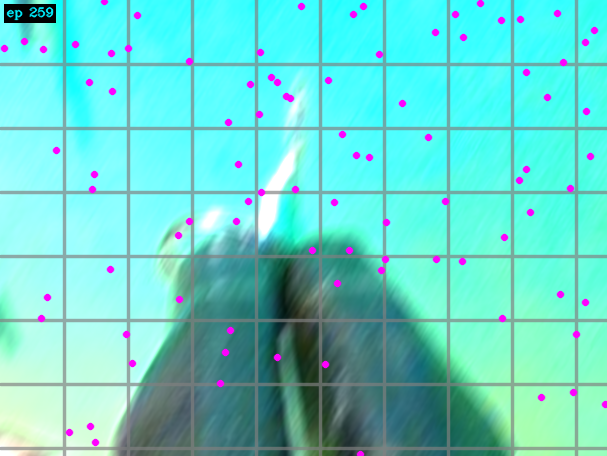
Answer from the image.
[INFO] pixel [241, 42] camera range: 0.206 metres
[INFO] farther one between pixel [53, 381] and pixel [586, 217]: Pixel [53, 381]
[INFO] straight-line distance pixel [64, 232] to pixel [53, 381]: 0.088 metres
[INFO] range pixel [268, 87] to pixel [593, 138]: 0.086 metres
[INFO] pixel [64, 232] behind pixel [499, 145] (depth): 0.093 metres
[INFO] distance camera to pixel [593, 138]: 0.174 metres
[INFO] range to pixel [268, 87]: 0.208 metres
